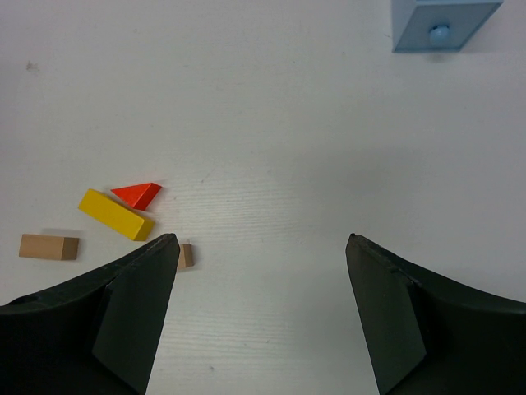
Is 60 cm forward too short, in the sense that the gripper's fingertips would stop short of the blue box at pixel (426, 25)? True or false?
False.
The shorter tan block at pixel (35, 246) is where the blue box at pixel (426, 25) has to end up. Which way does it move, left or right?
Left.
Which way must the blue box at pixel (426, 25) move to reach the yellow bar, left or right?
Left.
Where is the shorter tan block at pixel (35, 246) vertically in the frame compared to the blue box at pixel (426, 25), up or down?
Down.
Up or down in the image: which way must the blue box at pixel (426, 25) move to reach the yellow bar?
Down.
